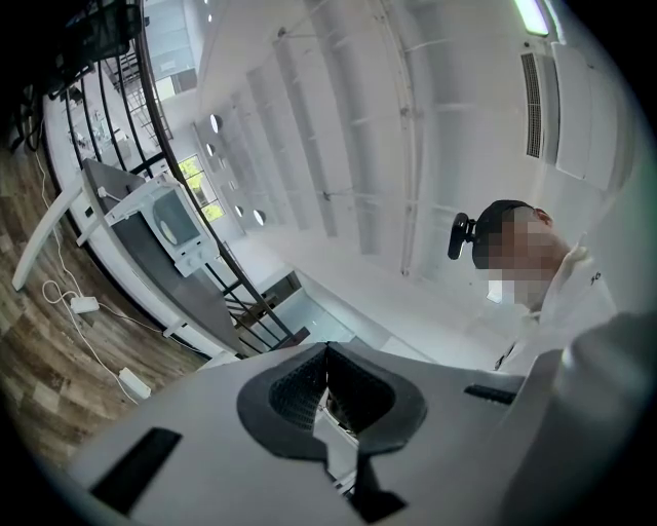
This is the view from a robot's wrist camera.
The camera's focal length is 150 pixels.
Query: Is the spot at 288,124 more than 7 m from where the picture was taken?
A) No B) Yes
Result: A
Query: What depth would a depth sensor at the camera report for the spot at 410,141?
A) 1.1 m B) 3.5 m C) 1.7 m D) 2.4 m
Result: C
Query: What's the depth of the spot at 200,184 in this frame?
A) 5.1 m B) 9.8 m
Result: A
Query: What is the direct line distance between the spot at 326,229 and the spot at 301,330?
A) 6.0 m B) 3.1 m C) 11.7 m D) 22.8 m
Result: B
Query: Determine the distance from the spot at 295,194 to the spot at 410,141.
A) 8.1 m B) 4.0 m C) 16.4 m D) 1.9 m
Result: B
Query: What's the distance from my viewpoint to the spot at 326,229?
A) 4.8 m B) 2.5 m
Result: A
